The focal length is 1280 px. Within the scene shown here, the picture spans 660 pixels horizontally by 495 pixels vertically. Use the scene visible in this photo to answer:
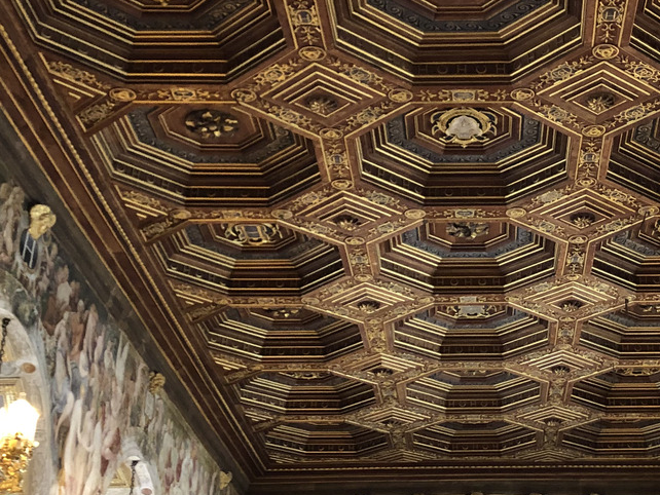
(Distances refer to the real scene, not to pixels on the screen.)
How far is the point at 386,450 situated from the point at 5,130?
42.5ft

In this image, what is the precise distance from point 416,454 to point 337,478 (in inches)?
71.6

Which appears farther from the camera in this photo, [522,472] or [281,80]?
[522,472]

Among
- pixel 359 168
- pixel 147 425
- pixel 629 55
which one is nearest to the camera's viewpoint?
pixel 629 55

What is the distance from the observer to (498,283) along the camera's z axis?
1665 centimetres

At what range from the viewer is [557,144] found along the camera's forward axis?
1323cm

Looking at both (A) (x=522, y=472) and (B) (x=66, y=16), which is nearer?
(B) (x=66, y=16)

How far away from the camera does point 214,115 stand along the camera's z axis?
13.2 metres

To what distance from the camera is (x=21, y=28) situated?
1107cm

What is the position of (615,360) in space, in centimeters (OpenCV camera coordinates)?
(427, 171, 1886)

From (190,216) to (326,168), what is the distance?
5.92ft

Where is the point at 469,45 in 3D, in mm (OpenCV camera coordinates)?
(1282, -1863, 11685)

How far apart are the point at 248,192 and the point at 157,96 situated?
241 cm

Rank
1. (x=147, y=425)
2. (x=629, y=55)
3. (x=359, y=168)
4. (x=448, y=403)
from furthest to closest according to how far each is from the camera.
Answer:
(x=448, y=403), (x=147, y=425), (x=359, y=168), (x=629, y=55)

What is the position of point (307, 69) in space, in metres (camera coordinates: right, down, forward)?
(-0.19, -1.65, 11.89)

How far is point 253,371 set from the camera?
19.6 m

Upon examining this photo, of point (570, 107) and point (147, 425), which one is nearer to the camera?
point (570, 107)

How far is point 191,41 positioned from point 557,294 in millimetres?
6957

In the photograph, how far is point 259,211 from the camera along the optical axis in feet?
47.6

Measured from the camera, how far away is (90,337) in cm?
1526

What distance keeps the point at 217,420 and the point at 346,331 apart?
12.9 feet

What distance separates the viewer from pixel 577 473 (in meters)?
24.2

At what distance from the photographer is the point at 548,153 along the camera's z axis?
13.5 m
